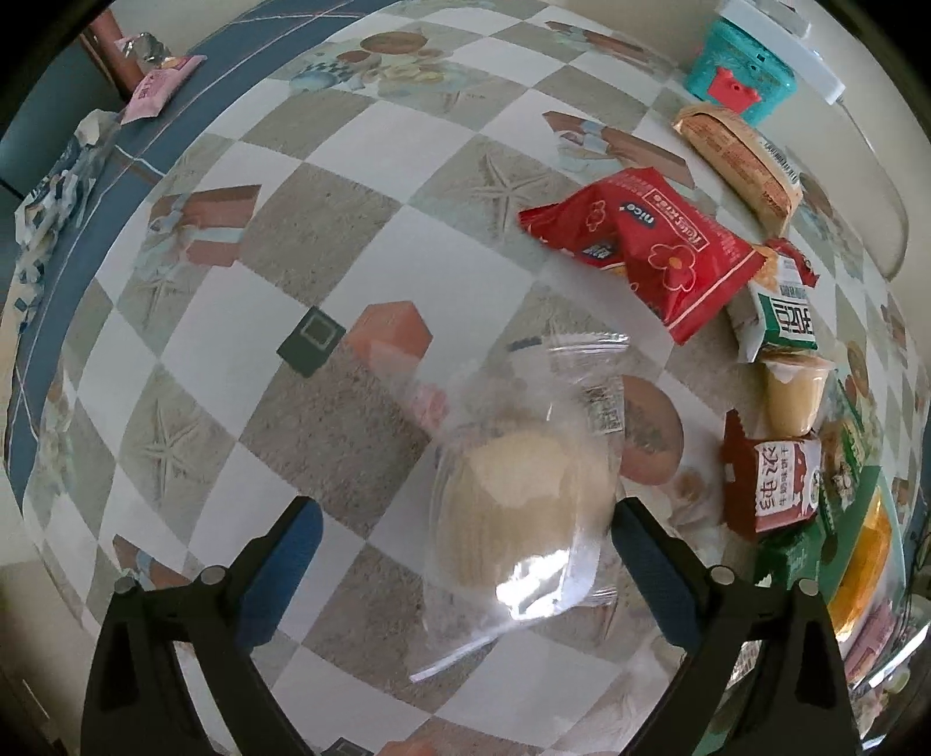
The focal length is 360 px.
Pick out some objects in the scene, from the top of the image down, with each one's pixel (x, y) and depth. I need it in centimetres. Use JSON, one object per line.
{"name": "red snack bag", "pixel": [686, 266], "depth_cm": 9.4}
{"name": "plastic wrapped bread", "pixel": [516, 503], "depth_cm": 9.6}

